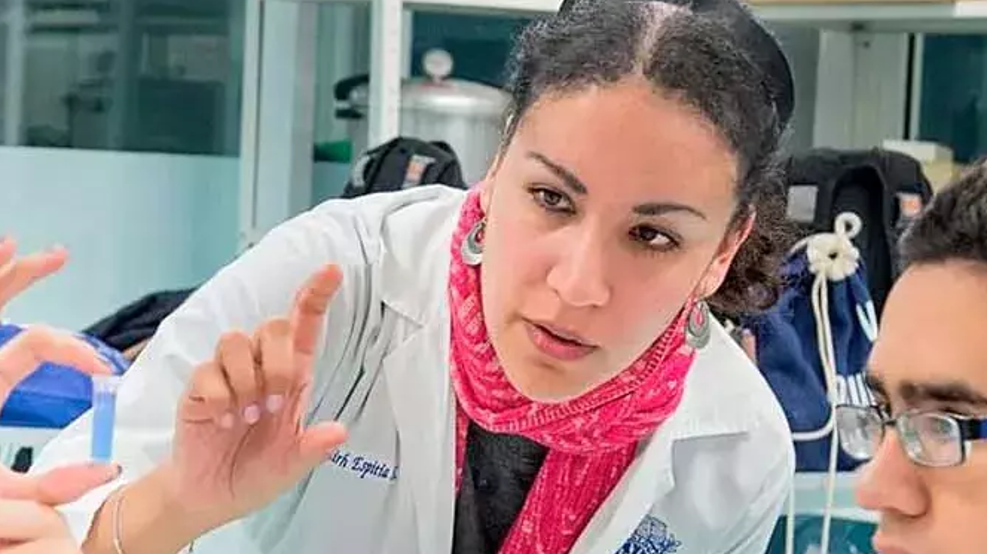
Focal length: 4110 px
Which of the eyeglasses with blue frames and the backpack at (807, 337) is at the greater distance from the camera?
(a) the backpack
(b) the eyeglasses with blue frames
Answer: (a)
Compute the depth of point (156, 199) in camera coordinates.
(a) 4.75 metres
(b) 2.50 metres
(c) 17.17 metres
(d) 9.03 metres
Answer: (a)
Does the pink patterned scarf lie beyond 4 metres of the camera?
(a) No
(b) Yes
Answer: (a)
